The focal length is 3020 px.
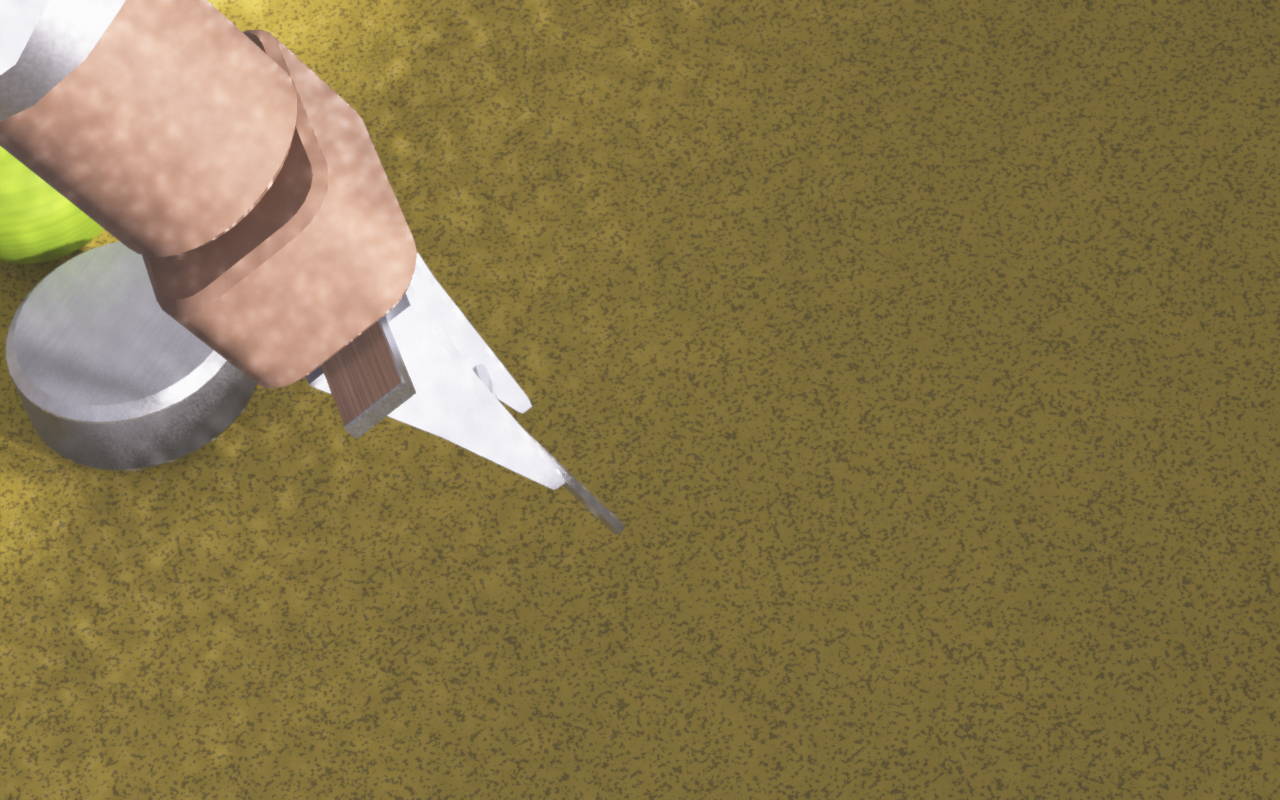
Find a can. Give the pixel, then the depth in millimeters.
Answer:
(117, 368), 1037 millimeters

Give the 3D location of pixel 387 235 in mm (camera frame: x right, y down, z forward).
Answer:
(-64, -42, 767)

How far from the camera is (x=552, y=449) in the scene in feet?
3.397

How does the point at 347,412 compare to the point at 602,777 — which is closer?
the point at 347,412

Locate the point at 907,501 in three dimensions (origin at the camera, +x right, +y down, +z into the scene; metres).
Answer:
(0.089, 0.034, 1.002)

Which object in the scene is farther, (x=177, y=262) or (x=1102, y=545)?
(x=1102, y=545)

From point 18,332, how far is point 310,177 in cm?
33.4

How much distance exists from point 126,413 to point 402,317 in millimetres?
269

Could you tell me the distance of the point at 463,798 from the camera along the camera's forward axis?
949mm

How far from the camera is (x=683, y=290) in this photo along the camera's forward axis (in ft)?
3.527

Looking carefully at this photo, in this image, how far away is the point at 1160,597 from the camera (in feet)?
3.166

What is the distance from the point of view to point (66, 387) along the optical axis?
103.4cm

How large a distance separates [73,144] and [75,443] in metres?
0.332

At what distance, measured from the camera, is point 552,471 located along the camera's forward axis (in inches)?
33.90

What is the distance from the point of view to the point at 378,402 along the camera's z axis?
76.1cm

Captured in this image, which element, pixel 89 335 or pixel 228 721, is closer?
pixel 228 721

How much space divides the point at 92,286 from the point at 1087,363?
0.348 m

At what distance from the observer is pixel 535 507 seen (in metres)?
1.020
